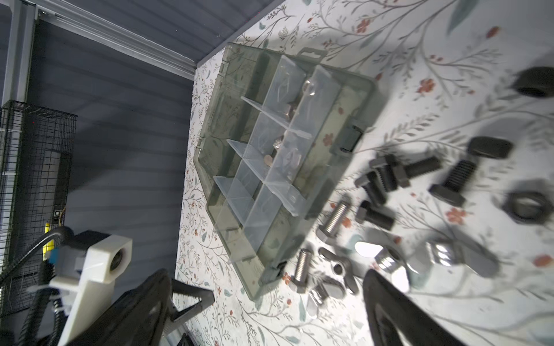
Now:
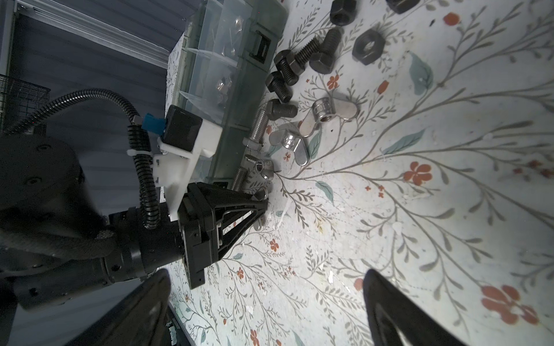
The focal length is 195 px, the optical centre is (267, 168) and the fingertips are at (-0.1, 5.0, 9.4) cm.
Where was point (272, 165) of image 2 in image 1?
[350, 266]
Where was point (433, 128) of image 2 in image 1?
out of view
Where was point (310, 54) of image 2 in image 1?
[427, 172]
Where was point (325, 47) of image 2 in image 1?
[455, 181]
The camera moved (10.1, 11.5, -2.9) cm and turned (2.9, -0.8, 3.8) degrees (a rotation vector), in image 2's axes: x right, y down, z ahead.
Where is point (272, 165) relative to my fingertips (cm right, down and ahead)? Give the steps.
Same point in image 1: (350, 266)
Lens distortion: small
Corrected for the turn = (350, 266) rotated by (-2.9, 0.8, -3.8) degrees = (362, 273)
Shift in y = 273 - 165 = 108 px
Pixels from centre = 273 - 168 = 105 px
Depth = (focal length × move down - pixels from centre × move ahead) / shift = (195 × 11.5 - 105 × (-2.9)) / 108 = (2242.5 - (-304.5)) / 108 = 2547 / 108 = 23.6 cm
Right of the camera = (x - centre x) × depth / focal length = (272 - 267) × 23.6 / 195 = 0.6 cm
Down from the camera = (y - centre y) × depth / focal length = (165 - 168) × 23.6 / 195 = -0.4 cm
From the fingertips = (right, down, depth) - fingertips = (0.6, -0.4, 23.6) - (-0.1, 5.0, 9.4) = (0.7, -5.4, 14.2) cm
If I closed now, would that point be between the fingertips? no
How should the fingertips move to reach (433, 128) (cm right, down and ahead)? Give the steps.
Same point in image 1: out of view, so can't triangulate
Depth ≈ 13.0 cm
Right of the camera ≈ 11.2 cm
Down from the camera ≈ -2.5 cm
From the fingertips = (right, down, depth) - fingertips = (11.2, -2.5, 13.0) - (-0.1, 5.0, 9.4) = (11.3, -7.5, 3.6) cm
If I closed now, would that point be between the fingertips? no
